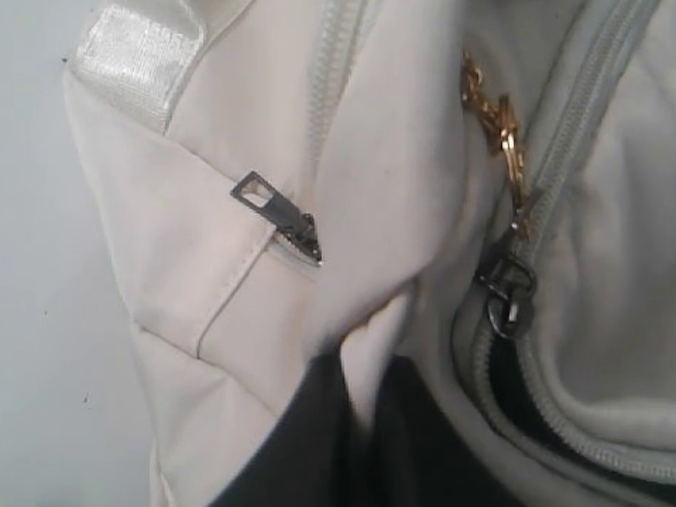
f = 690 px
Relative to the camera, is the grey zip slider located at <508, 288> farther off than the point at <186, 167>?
No.
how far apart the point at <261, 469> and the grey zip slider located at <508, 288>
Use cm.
Around 7.9 cm, point to point.
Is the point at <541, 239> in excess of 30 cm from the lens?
No.
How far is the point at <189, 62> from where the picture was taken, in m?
It's 0.233 m away.
